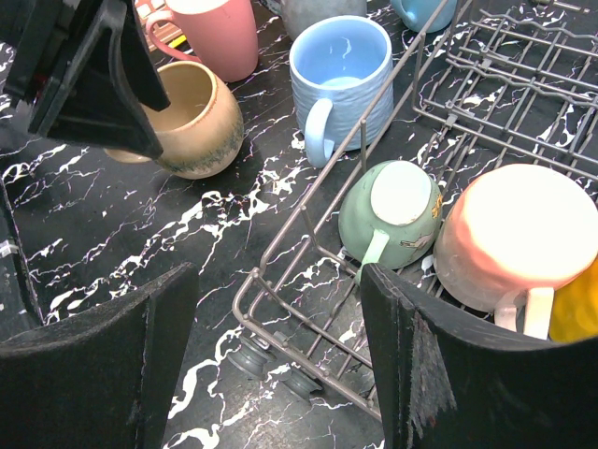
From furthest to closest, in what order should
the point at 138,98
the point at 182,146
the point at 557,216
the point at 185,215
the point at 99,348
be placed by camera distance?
the point at 185,215
the point at 182,146
the point at 138,98
the point at 557,216
the point at 99,348

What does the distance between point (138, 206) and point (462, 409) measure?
39.3cm

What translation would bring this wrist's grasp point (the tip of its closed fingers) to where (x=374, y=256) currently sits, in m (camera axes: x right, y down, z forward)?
(0.063, 0.004, 0.123)

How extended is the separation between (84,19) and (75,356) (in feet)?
0.674

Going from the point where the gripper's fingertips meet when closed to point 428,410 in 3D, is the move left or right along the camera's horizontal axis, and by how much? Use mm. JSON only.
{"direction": "right", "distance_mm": 37}

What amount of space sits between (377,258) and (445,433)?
201 millimetres

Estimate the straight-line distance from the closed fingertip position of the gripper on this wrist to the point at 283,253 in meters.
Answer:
0.199

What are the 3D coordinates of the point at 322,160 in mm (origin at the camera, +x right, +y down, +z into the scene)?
(21, -62, 339)

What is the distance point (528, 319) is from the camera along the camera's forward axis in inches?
8.77

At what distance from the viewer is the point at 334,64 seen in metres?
0.373

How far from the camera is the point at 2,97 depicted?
513mm

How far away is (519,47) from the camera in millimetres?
399

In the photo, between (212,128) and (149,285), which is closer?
(149,285)

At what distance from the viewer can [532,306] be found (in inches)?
8.60

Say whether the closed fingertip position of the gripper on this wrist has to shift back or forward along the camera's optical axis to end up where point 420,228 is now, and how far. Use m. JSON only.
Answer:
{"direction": "forward", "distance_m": 0.125}

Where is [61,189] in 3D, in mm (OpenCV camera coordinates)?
(-279, -45, 425)

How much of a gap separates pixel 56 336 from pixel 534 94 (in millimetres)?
440

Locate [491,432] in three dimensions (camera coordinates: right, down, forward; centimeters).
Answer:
(3.3, 3.5, 6.3)

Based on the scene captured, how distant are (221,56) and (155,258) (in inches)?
9.09

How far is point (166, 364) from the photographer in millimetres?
114

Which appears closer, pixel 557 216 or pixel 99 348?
pixel 99 348

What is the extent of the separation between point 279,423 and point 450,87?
370mm

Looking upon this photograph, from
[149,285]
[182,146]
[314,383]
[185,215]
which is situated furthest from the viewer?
[185,215]

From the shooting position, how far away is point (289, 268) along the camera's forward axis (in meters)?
0.302

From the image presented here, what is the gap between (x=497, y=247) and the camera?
21.8cm

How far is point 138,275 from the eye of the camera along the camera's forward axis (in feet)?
1.191

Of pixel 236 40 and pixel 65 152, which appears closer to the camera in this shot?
pixel 236 40
